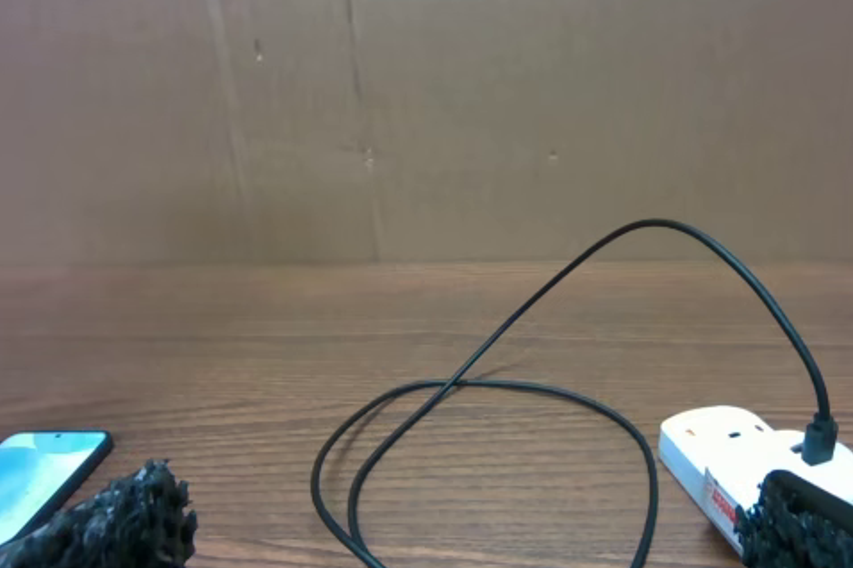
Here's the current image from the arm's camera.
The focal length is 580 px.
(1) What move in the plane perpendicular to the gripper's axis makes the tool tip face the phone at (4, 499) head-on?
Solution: left: 0.278 m, down: 0.183 m
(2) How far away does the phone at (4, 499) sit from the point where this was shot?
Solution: 0.337 m
